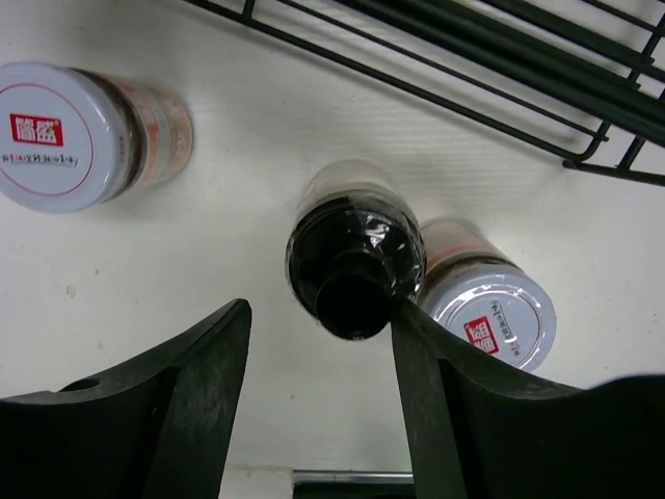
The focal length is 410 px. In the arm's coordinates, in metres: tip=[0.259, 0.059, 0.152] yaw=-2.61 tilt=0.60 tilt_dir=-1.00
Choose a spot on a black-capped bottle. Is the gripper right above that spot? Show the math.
Black-capped bottle: pixel (356, 248)
Going straight down, the gripper lands at: (320, 305)
Error right in the image ≈ 0.014 m
Error up in the image ≈ 0.021 m
Image right, in the arm's axes = (cos(yaw), sin(yaw)) = (cos(-2.61), sin(-2.61)) = (-0.862, -0.507)
Image up, in the arm's axes = (-sin(yaw), cos(yaw)) = (0.507, -0.862)
Move = error right × image right + error up × image up = 0.014 × (-0.862, -0.507) + 0.021 × (0.507, -0.862) = (-0.001, -0.025) m
New position = tip + move = (0.259, 0.059) + (-0.001, -0.025) = (0.258, 0.034) m
Distance to move = √((-0.001)² + (-0.025)²) = 0.025 m
Lined up (within 0.02 m)? 0.025 ≥ 0.02, so no
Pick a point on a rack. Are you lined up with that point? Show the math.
Rack: pixel (638, 116)
Going straight down, the gripper lands at: (320, 305)
Error right in the image ≈ 0.182 m
Error up in the image ≈ 0.069 m
Image right, in the arm's axes = (cos(yaw), sin(yaw)) = (cos(-2.61), sin(-2.61)) = (-0.862, -0.507)
Image up, in the arm's axes = (-sin(yaw), cos(yaw)) = (0.507, -0.862)
Move = error right × image right + error up × image up = 0.182 × (-0.862, -0.507) + 0.069 × (0.507, -0.862) = (-0.122, -0.152) m
New position = tip + move = (0.259, 0.059) + (-0.122, -0.152) = (0.137, -0.093) m
Distance to move = √((-0.122)² + (-0.152)²) = 0.195 m
Lined up (within 0.02 m)? 0.195 ≥ 0.02, so no
